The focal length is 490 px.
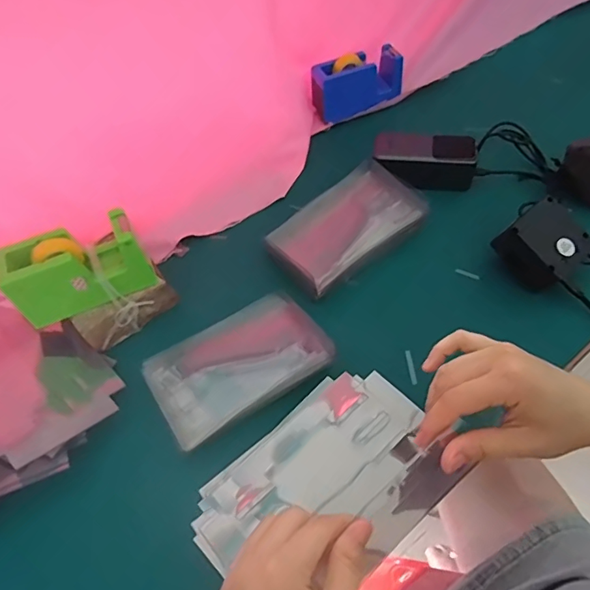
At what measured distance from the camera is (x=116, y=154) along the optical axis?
0.553 meters

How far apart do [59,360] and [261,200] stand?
0.311m

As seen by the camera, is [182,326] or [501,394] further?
[182,326]

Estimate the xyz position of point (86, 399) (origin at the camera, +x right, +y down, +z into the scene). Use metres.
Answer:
(-0.206, 0.104, 0.485)

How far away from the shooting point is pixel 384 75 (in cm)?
73.2

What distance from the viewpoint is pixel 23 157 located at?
0.504 metres

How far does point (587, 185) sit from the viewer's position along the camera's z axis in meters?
0.600

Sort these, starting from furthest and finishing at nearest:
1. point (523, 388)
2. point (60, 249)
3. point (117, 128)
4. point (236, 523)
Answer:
point (117, 128) → point (60, 249) → point (236, 523) → point (523, 388)

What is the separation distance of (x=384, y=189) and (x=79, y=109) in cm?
36.0

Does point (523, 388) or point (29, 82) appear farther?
point (29, 82)

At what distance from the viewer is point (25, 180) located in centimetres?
51.1

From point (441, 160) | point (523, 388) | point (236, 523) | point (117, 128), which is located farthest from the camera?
point (441, 160)

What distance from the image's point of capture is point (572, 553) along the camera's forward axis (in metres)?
0.517

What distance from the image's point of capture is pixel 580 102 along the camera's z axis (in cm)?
101.8

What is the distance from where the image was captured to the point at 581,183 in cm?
60.2

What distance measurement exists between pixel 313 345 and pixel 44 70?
15.15 inches

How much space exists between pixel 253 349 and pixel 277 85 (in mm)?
334

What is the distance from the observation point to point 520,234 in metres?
0.508

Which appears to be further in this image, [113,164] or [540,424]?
[113,164]

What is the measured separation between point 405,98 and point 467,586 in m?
0.678

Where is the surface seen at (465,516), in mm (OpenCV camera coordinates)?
(231, 300, 652)

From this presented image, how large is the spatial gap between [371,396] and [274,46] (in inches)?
17.02

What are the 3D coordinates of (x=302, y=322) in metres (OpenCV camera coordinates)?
(0.009, 0.030, 0.529)
